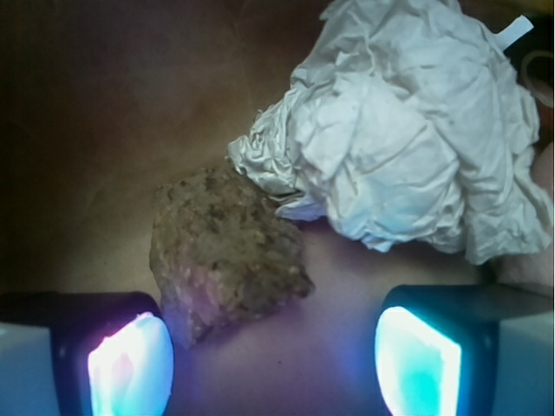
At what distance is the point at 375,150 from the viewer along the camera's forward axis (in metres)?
0.041

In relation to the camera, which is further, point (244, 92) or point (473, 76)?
point (244, 92)

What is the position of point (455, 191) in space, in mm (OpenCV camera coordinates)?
(31, -3, 45)

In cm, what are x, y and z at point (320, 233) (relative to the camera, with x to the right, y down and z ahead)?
(1.5, 0.5, 7.5)

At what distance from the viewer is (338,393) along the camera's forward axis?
0.064 m

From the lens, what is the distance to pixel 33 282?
0.227ft

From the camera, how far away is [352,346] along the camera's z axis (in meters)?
0.067

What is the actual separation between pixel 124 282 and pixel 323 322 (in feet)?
0.164

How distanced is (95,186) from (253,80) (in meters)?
0.049

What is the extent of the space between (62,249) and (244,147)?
54mm

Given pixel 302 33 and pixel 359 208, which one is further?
pixel 302 33

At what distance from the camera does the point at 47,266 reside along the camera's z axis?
0.070m

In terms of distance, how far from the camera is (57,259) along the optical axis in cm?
7.1

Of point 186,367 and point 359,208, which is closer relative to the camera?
point 359,208

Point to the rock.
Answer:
(225,251)

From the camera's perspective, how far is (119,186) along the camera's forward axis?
0.243ft

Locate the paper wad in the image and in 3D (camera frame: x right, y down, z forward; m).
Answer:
(408, 139), at (0.021, -0.010, 0.040)

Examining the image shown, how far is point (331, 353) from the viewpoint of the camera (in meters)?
0.066

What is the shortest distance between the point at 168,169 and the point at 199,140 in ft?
0.037
